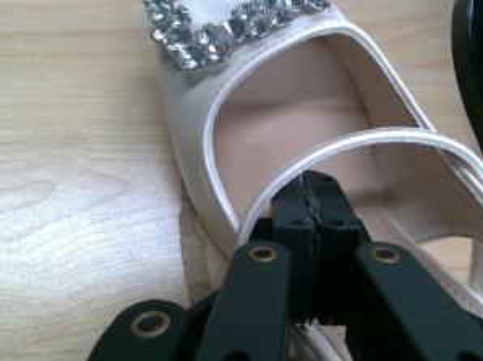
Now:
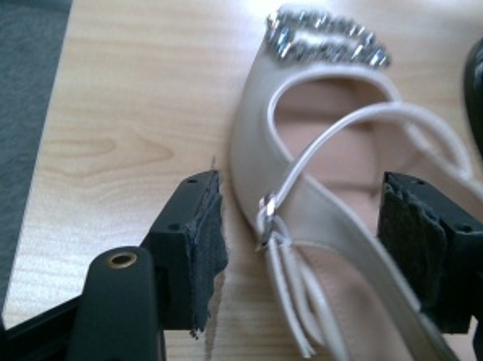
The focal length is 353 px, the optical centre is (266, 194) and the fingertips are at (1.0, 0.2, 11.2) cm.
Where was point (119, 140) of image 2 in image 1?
[57, 177]
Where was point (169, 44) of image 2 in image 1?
[100, 27]
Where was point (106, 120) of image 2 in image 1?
[33, 153]
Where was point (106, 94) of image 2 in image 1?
[26, 115]
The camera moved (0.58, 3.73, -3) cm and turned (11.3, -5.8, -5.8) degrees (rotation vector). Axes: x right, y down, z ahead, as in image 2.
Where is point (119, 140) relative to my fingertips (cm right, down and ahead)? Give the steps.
Same point in image 1: (57, 177)
Lens distortion: small
Corrected for the turn = (57, 177) rotated by (-11.3, 5.8, 5.8) degrees = (101, 228)
Shift in y = 228 − 140 = 88 px
Pixels from centre = 228 − 194 = 34 px
Depth = (focal length × move down − pixels from centre × move ahead) ÷ shift = (353 × 3.73 − 34 × (-3)) ÷ 88 = (1316.69 − (-102)) ÷ 88 = 1418.69 ÷ 88 = 16.1 cm
Right of the camera = (x − centre x) × depth ÷ focal length = (119 − 266) × 16.1 ÷ 353 = -6.7 cm
Down from the camera = (y − centre y) × depth ÷ focal length = (140 − 194) × 16.1 ÷ 353 = -2.5 cm
From the fingertips = (right, down, depth) − fingertips = (-6.7, -2.5, 16.1) − (1.0, 0.2, 11.2) = (-7.7, -2.7, 4.9) cm
Between the fingers? no
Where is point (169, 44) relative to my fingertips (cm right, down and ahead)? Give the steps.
Same point in image 1: (100, 27)
Lens distortion: small
Corrected for the turn = (100, 27) rotated by (-11.3, 5.8, 5.8) degrees = (164, 98)
Shift in y = 98 − 44 = 54 px
Pixels from centre = 98 − 194 = -96 px
Depth = (focal length × move down − pixels from centre × move ahead) ÷ shift = (353 × 3.73 − (-96) × (-3)) ÷ 54 = (1316.69 − 288) ÷ 54 = 1028.69 ÷ 54 = 19.0 cm
Right of the camera = (x − centre x) × depth ÷ focal length = (169 − 266) × 19.0 ÷ 353 = -5.2 cm
Down from the camera = (y − centre y) × depth ÷ focal length = (44 − 194) × 19.0 ÷ 353 = -8.1 cm
From the fingertips = (right, down, depth) − fingertips = (-5.2, -8.1, 19.0) − (1.0, 0.2, 11.2) = (-6.2, -8.3, 7.8) cm
Between the fingers? no
